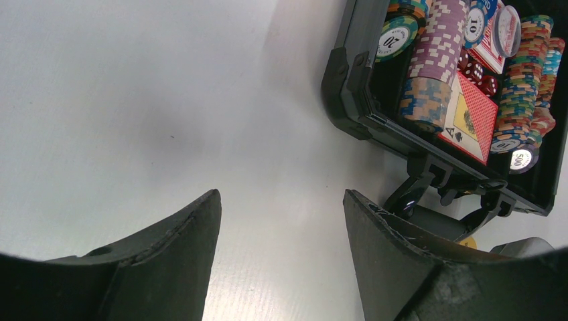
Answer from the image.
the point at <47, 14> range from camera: 0.131 metres
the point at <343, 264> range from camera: 0.232 metres
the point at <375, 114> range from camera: 0.171 metres
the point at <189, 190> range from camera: 0.167 metres
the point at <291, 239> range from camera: 0.205 metres
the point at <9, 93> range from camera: 0.126 metres
